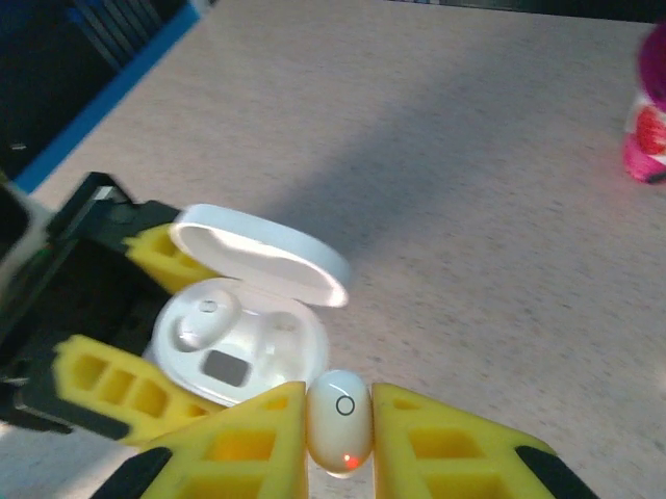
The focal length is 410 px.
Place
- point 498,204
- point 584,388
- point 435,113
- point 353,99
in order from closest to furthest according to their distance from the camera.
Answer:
point 584,388 → point 498,204 → point 435,113 → point 353,99

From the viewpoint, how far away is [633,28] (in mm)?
428

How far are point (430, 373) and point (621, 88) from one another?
13.33 inches

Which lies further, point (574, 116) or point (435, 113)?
point (435, 113)

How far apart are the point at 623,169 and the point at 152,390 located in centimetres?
40.1

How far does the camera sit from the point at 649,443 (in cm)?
25.8

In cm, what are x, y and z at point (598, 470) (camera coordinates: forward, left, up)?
(25.8, -16.9, -13.9)

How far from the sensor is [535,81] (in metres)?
0.426

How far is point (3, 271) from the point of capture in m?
0.145

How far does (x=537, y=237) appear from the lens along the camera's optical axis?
343 mm

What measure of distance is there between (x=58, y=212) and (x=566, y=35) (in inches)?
20.33

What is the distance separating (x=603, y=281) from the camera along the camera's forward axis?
0.313 meters

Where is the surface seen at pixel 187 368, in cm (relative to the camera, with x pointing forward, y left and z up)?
(13.2, 4.8, -3.7)

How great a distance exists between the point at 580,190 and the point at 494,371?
0.180 meters

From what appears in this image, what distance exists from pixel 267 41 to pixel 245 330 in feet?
1.845

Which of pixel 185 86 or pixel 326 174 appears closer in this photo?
pixel 326 174

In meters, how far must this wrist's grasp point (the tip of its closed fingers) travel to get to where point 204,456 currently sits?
0.037

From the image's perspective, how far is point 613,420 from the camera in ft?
0.880

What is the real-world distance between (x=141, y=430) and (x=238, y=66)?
1.818 feet

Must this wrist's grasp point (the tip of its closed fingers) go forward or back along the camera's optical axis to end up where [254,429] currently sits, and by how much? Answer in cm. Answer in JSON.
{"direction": "back", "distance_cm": 2.3}

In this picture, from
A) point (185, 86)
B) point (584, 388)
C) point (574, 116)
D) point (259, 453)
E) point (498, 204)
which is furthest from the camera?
point (185, 86)

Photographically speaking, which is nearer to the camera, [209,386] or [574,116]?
[209,386]

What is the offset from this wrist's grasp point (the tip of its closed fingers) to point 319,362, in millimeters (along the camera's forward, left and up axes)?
(40, 6, -1)

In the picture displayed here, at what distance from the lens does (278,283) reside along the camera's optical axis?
0.146 m

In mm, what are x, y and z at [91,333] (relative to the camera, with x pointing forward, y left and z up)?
(168, 101, -33)

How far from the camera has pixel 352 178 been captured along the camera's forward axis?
42.3 cm

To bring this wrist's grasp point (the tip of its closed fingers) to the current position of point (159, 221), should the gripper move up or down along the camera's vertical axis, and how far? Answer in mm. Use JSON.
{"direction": "up", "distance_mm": 47}
